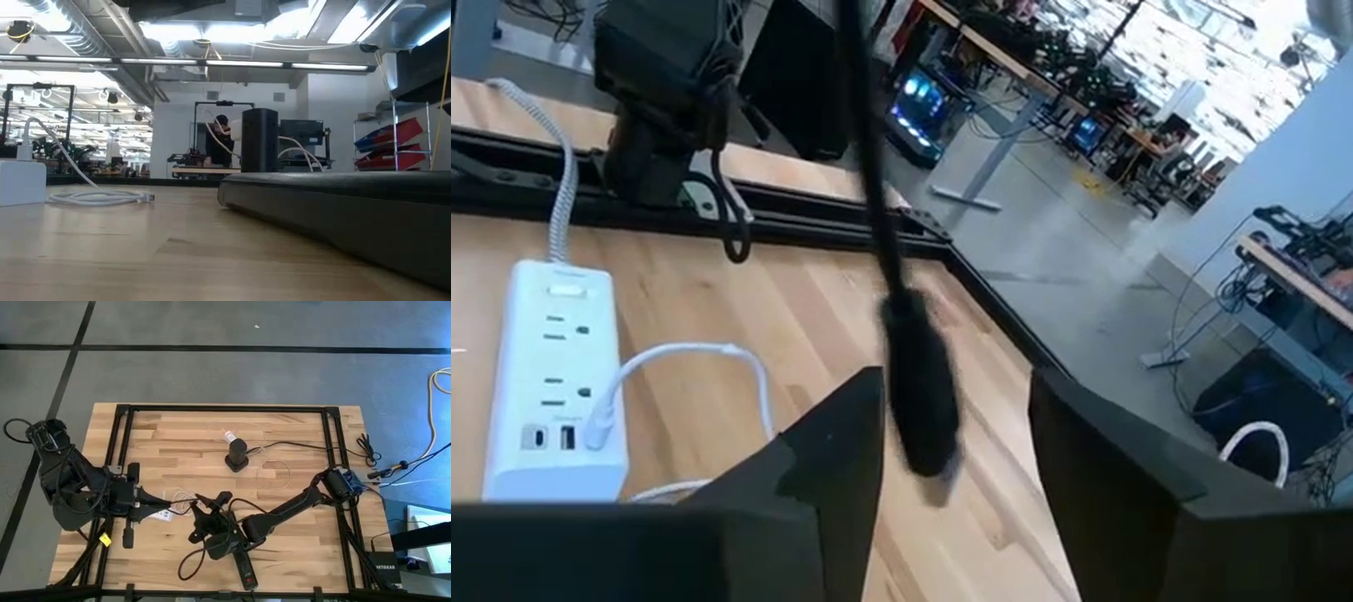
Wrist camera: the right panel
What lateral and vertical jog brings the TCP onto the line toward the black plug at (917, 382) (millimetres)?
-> Left 9 mm / up 5 mm
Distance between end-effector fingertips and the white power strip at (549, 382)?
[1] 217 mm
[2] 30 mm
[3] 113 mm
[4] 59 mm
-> [1]
